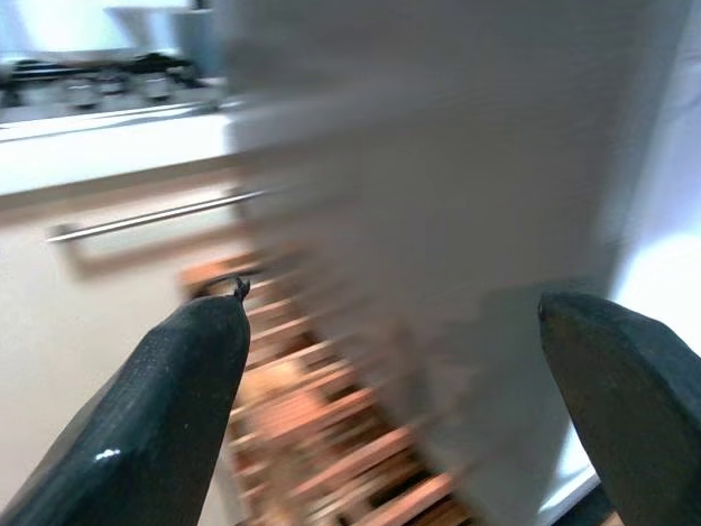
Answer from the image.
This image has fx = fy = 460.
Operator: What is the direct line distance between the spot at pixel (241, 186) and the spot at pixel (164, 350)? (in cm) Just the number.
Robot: 37.1
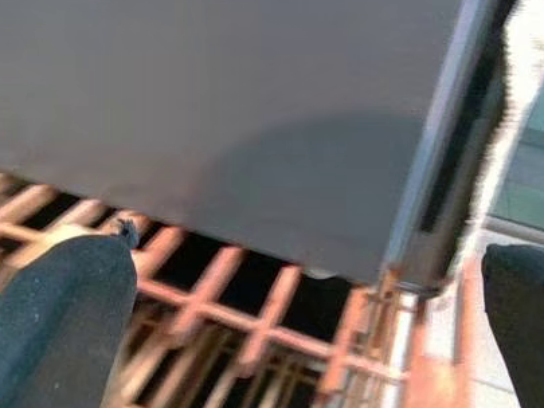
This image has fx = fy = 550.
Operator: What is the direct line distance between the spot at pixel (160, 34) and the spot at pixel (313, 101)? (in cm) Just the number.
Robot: 9.3
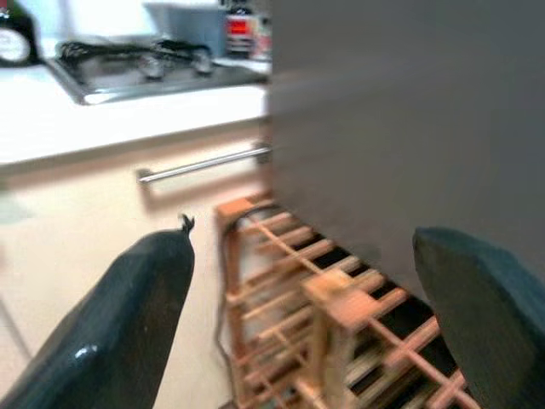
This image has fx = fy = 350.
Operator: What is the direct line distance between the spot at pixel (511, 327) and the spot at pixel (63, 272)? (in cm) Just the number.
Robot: 48.8
